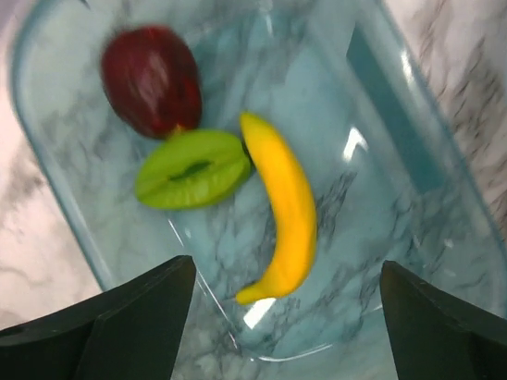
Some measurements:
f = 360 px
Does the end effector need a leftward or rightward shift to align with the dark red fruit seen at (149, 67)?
left
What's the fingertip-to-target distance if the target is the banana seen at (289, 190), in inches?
about 5.4 in
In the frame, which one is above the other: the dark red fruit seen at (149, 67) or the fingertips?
the dark red fruit seen at (149, 67)
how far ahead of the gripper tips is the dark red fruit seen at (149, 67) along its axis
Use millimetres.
about 166 mm
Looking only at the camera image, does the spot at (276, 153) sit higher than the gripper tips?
yes
